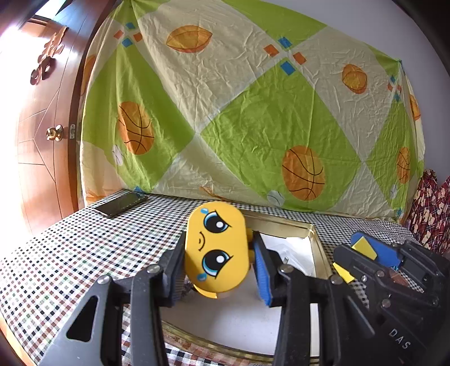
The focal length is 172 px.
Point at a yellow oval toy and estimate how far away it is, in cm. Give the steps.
Location: (215, 249)
Edge pixels: (184, 249), (249, 249)
Span in the image = 249 - 184 = 65 px
True span ~ 3.8 cm
Distance from the camera = focal length * true span / span in the image = 172 * 3.8 / 65 = 10.1 cm
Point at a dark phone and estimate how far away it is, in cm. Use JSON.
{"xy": [121, 204], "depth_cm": 39.5}
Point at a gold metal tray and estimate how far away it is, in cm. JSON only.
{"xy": [316, 241], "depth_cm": 26.7}
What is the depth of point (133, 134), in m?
0.44
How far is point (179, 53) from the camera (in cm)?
36.5
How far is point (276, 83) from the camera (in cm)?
38.6
